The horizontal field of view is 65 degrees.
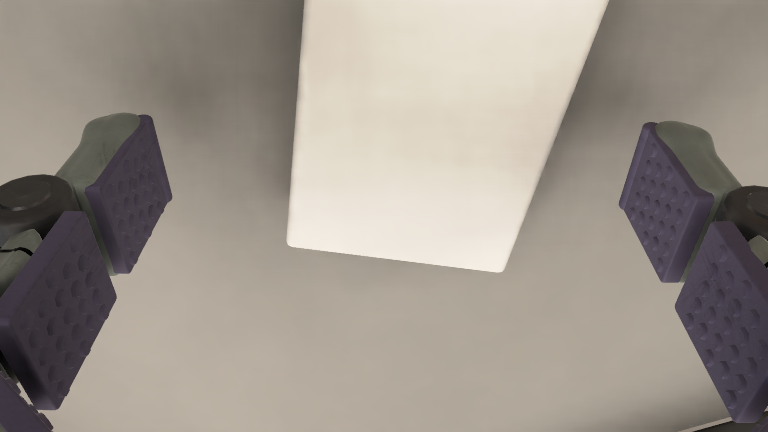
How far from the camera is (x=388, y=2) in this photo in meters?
0.120

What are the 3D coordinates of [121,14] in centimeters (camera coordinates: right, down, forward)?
(-6.2, -4.7, 14.3)

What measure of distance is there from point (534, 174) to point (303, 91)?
58 millimetres

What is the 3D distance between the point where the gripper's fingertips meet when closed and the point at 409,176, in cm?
0.9

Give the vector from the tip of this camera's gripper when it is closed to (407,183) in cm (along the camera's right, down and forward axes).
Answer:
(0.3, 0.5, 0.8)

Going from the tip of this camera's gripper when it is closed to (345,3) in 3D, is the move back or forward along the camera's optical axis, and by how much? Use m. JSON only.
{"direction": "back", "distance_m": 0.019}

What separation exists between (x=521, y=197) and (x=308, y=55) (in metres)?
0.062

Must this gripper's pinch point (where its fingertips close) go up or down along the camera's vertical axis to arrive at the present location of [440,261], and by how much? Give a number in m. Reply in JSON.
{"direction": "down", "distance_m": 0.025}

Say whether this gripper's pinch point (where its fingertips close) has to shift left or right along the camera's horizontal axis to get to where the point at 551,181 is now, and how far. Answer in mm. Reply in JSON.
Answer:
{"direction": "right", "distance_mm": 44}

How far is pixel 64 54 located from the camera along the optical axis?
0.149 metres

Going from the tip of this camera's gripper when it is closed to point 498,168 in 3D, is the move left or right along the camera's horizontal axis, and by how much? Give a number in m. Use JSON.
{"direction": "right", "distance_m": 0.024}

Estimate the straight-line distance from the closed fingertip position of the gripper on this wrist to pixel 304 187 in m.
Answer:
0.025

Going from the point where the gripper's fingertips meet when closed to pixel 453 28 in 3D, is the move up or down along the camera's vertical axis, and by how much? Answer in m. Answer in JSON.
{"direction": "up", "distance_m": 0.025}

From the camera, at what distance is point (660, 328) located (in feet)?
0.686

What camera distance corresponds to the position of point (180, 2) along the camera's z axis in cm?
14.1

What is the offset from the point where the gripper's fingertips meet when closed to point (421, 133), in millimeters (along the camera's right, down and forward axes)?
(6, -6, -1)

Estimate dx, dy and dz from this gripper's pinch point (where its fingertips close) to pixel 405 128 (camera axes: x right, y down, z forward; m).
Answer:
(0.002, -0.007, -0.001)

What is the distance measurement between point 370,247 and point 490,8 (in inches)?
2.69

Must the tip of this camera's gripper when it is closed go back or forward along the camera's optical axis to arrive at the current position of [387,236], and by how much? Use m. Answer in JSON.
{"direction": "forward", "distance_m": 0.019}

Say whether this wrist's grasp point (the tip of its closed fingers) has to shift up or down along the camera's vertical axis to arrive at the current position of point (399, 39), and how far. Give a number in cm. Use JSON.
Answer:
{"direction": "up", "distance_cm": 2.3}
